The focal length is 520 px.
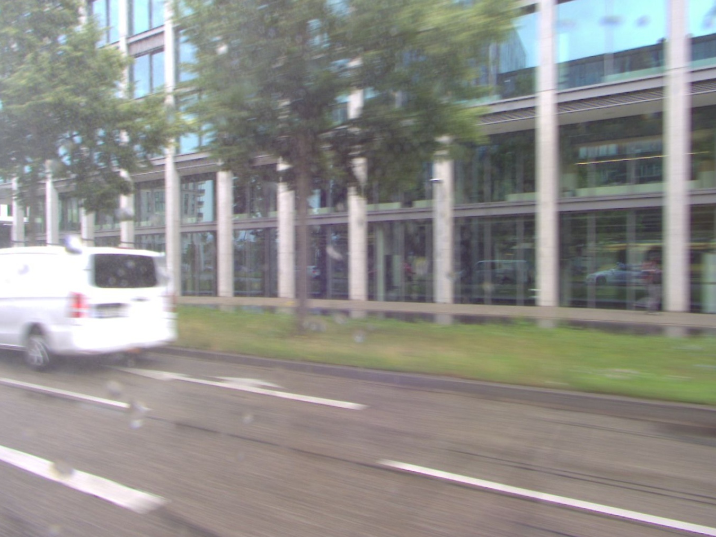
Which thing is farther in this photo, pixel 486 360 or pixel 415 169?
pixel 415 169

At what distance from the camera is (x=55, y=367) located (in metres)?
7.16

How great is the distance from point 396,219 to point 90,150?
1265 cm

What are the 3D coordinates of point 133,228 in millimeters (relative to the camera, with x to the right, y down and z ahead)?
(-13006, -2208, 29279)

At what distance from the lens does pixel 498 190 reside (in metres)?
31.2

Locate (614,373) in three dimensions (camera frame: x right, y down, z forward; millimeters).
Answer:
(3420, 1350, 7267)

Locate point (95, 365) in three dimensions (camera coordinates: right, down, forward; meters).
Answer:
(-4.15, 1.47, 7.92)

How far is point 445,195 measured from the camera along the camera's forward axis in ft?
66.6

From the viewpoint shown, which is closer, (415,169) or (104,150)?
(415,169)

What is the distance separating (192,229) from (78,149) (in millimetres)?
13549

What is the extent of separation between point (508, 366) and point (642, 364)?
228 cm

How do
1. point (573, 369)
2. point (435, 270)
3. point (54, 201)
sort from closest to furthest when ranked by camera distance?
1. point (573, 369)
2. point (435, 270)
3. point (54, 201)

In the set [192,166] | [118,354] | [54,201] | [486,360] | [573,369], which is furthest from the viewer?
[54,201]

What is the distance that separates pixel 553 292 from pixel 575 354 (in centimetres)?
990

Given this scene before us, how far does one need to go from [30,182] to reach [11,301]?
8641 millimetres

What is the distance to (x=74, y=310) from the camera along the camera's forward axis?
7.07 m

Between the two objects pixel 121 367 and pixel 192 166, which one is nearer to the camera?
pixel 121 367

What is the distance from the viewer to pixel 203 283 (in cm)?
4278

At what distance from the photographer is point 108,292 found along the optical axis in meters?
6.96

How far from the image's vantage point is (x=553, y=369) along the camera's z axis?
7.42 metres

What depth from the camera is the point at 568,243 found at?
20.2m

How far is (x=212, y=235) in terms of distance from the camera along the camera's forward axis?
30.5 metres

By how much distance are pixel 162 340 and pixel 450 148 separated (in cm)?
623
